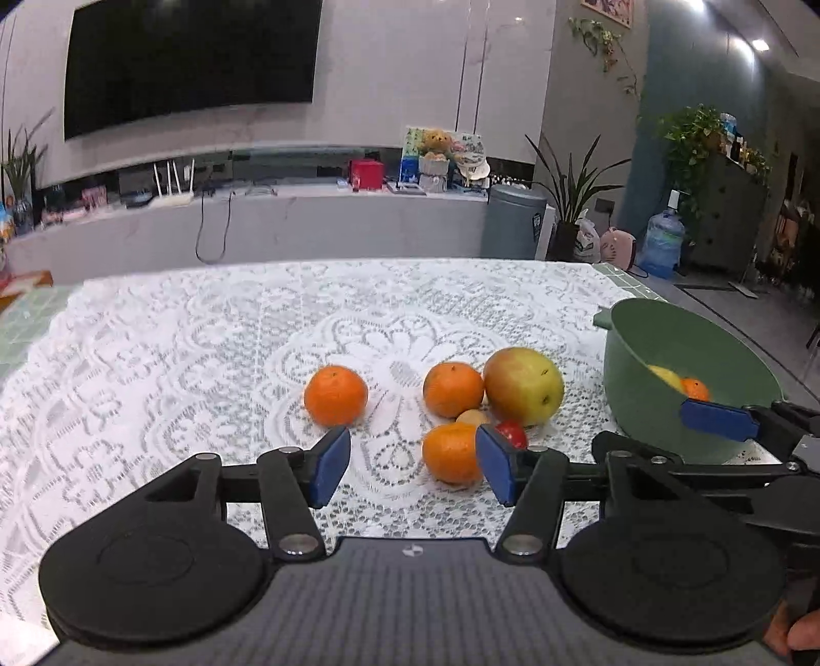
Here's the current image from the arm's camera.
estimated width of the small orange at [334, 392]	44 mm
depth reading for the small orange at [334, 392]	263 mm
